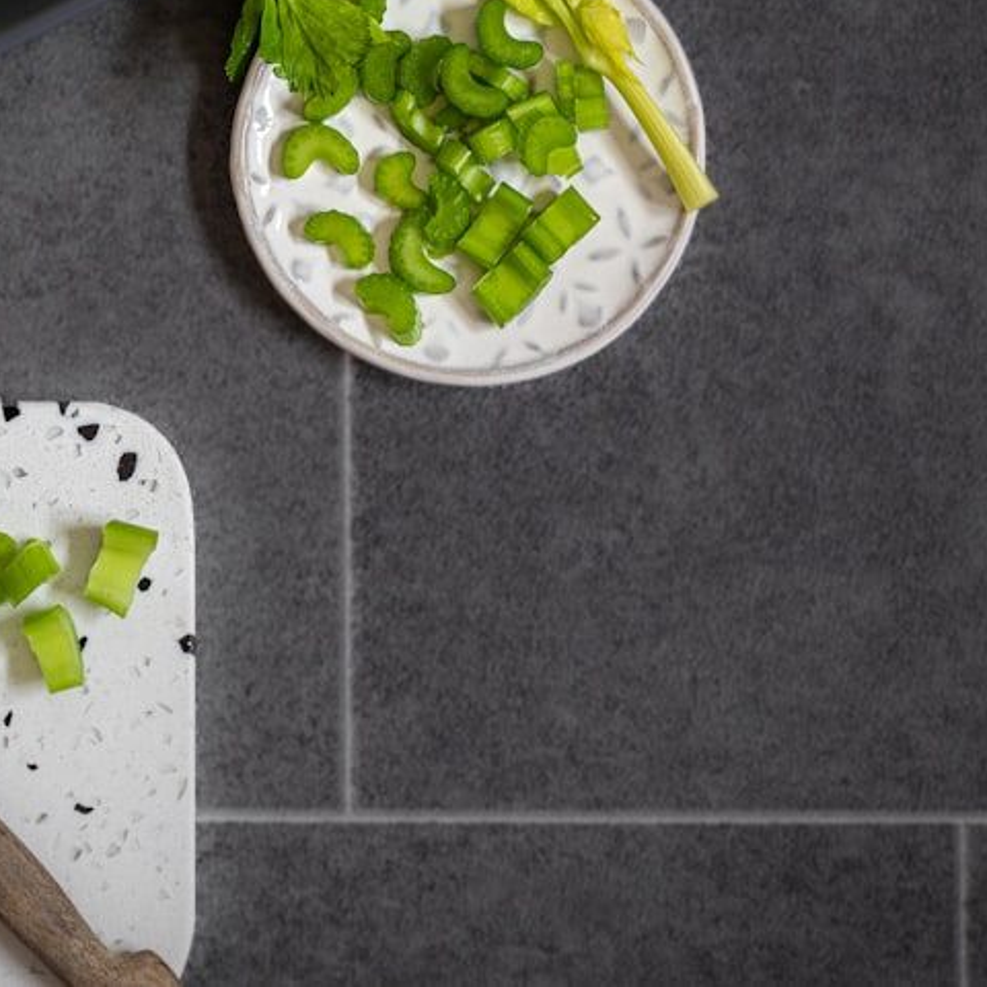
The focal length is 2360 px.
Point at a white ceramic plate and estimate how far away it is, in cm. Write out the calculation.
Location: (453, 315)
Endpoints: (247, 233), (704, 159)
Size in the image = √((704 - 247)² + (233 - 159)²) = 463 px
Physical size ≈ 12.9 cm
Depth = focal length × physical size / size in the image = 2360 × 12.9 / 463 = 65.8 cm
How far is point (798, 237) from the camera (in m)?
0.681
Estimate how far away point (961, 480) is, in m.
0.682
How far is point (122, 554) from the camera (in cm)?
65.4
